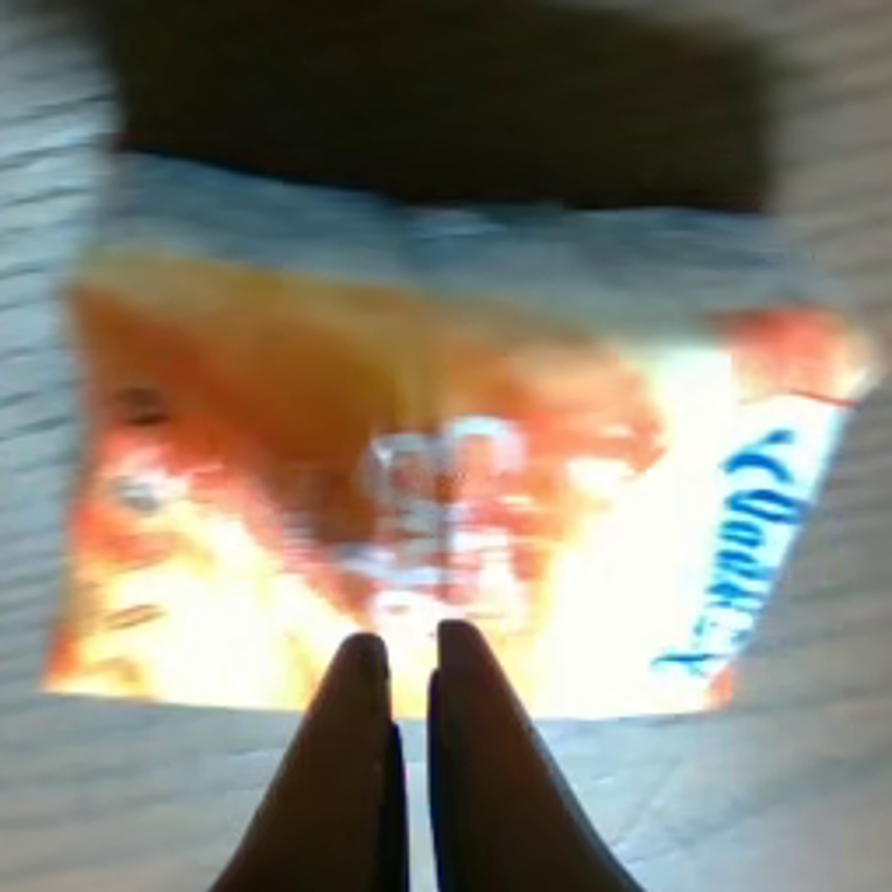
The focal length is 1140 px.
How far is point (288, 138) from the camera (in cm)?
11.2
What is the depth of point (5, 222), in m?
0.114
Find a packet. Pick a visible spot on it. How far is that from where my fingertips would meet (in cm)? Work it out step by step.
Where the fingertips would meet: pixel (382, 727), depth ≈ 9.5 cm
Packet: pixel (452, 414), depth ≈ 9.6 cm
Forward = object depth − fingertip depth = 9.6 − 9.5 = 0.1 cm
Right of the fingertips ≈ 0.6 cm
Down from the fingertips ≈ -2.6 cm
Total distance = √(forward² + right² + down²) = √(0.1² + 0.6² + (-2.6)²) = 2.7 cm
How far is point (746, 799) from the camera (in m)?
0.178
